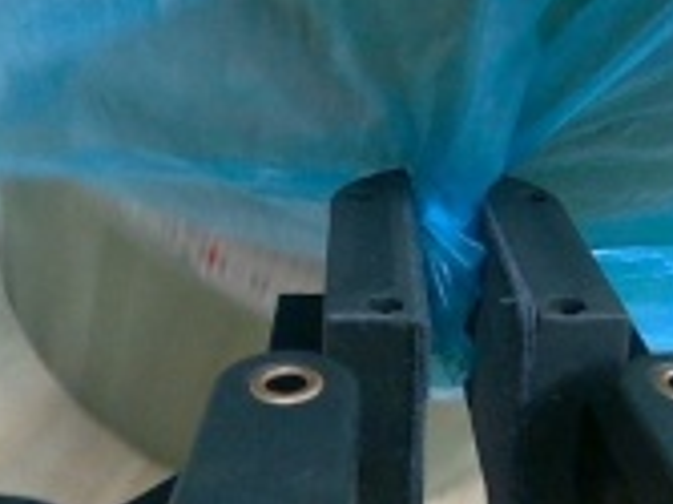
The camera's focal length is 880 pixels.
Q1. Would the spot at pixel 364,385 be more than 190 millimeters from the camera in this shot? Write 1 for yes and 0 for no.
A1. 0

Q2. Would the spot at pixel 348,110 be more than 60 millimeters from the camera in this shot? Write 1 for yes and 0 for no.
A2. 1

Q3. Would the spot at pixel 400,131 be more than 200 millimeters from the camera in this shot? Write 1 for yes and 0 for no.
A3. 0

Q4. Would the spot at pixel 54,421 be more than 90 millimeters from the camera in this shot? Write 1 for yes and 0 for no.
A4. 1

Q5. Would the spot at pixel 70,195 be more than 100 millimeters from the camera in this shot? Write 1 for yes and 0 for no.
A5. 1

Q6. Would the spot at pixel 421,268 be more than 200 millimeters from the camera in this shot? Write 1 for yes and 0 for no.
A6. 0

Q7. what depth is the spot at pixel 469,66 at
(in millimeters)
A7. 96

